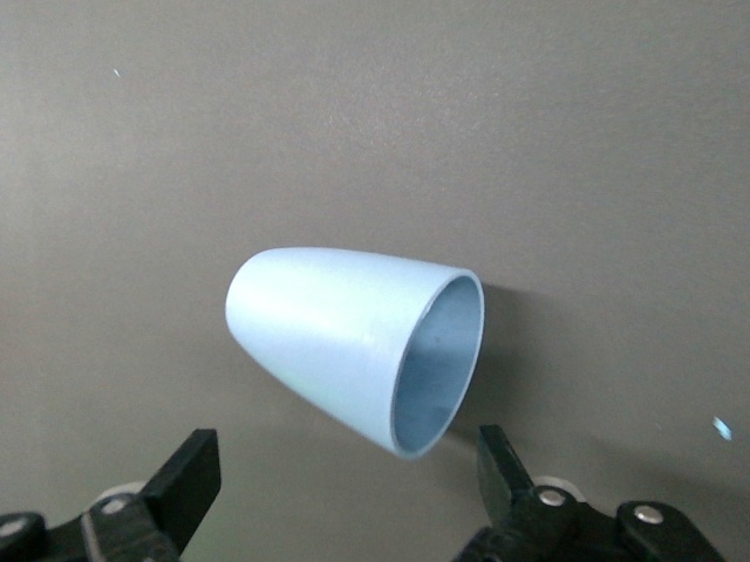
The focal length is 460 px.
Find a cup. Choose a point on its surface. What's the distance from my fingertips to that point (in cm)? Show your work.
Where the fingertips would meet: pixel (350, 457), depth ≈ 16.4 cm
Cup: pixel (370, 334), depth ≈ 14.7 cm
Forward = object depth - fingertip depth = 14.7 - 16.4 = -1.7 cm
Right of the fingertips ≈ 0.8 cm
Down from the fingertips ≈ -4.7 cm
Total distance = √(forward² + right² + down²) = √((-1.7)² + 0.8² + (-4.7)²) = 5.1 cm
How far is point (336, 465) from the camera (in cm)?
25.9
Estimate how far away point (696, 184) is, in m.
0.168
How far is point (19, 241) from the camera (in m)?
0.417
